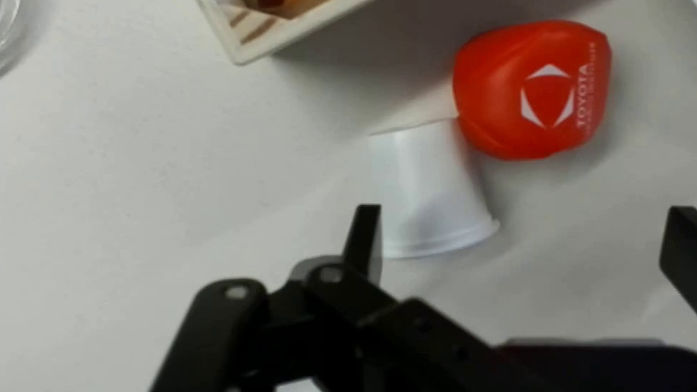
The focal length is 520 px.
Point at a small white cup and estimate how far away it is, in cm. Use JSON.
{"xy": [428, 192], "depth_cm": 21.1}
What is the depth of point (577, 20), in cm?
21.9
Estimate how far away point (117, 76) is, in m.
0.20
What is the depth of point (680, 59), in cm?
23.0
